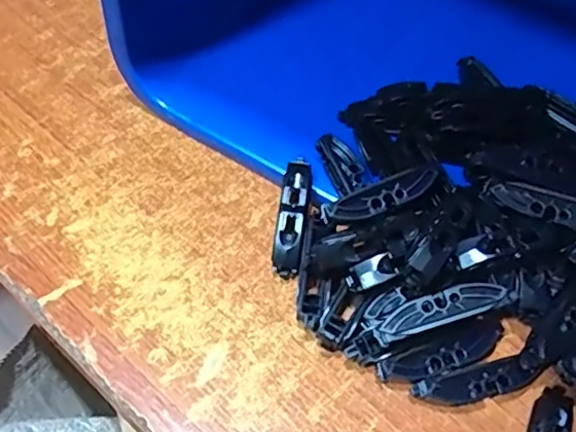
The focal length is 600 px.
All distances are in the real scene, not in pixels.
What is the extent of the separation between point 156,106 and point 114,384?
7.55 inches

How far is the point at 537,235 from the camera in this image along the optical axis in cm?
34.9

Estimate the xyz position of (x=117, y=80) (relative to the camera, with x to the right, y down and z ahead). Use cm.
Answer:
(-13.1, -10.4, 46.1)

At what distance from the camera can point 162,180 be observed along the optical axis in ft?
1.356

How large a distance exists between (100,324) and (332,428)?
146mm

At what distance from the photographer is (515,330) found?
37.0 centimetres

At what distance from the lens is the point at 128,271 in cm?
37.3

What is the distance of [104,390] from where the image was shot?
331 mm

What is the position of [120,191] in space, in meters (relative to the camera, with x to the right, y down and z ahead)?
(-0.113, -0.016, 0.405)

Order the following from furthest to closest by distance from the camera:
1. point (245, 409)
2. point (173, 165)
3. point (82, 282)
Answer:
point (173, 165)
point (82, 282)
point (245, 409)

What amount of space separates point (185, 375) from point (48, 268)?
4.33 inches

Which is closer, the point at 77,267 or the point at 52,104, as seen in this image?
the point at 77,267

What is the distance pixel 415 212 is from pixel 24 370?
0.302 metres

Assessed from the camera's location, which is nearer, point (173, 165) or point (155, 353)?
point (155, 353)

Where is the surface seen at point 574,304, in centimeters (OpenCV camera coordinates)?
(16.6, 5.2, 34.6)

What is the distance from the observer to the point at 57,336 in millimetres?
345

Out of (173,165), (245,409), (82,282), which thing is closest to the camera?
(245,409)

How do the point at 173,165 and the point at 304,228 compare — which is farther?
the point at 173,165

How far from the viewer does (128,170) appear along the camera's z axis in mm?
415

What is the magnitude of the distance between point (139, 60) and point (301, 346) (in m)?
0.223

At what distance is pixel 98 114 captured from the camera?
1.445 feet

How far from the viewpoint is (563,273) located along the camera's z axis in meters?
0.356

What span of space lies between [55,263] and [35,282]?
0.016 meters
